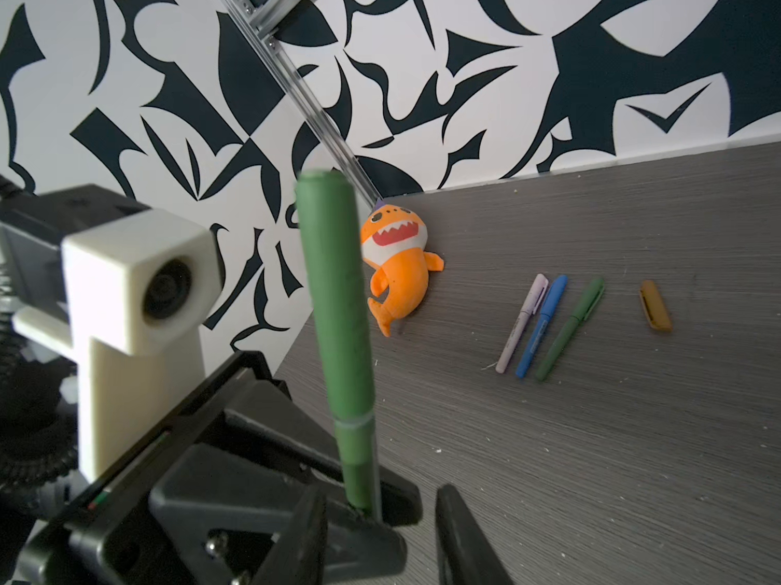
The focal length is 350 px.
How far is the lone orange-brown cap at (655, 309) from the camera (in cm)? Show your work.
True size ≈ 5.8 cm
Endpoints: (644, 281), (664, 332)
Apparent size = sqrt((664 - 644)^2 + (332 - 281)^2) = 55 px
Distance = focal length * true size / apparent size = 350 * 5.8 / 55 = 36.9 cm
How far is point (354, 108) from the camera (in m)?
0.724
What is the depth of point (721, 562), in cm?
25.0
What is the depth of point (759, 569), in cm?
24.0
